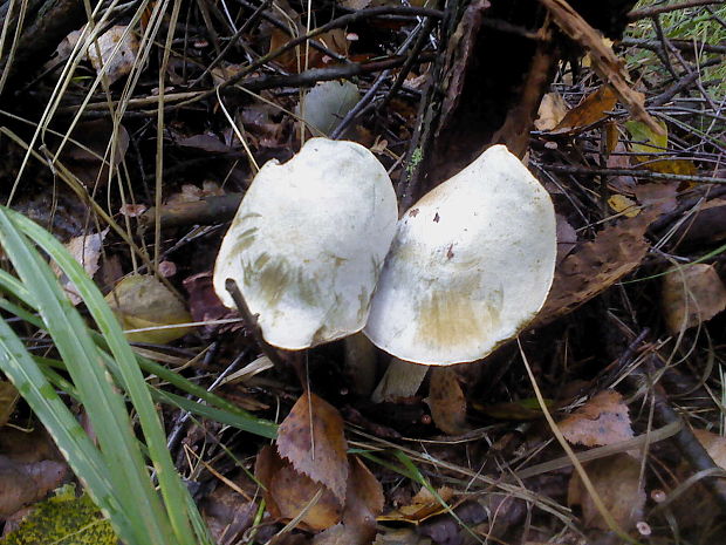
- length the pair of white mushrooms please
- Approximately 133mm
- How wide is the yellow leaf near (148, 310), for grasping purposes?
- Approximately 33mm
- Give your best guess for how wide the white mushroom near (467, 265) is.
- Approximately 91mm
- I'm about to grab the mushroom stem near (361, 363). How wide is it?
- Approximately 15mm
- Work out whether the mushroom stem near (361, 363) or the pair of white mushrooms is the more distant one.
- The mushroom stem
